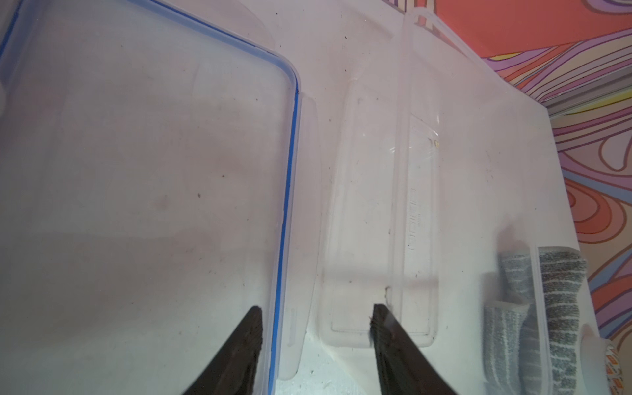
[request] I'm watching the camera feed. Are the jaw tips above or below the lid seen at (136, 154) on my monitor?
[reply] below
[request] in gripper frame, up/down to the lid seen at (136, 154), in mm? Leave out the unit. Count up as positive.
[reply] +50
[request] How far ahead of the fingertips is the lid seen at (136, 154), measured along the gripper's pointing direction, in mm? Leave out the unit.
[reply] 61
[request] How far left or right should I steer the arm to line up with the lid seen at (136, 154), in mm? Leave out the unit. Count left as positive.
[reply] +104
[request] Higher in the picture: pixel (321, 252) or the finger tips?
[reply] pixel (321, 252)
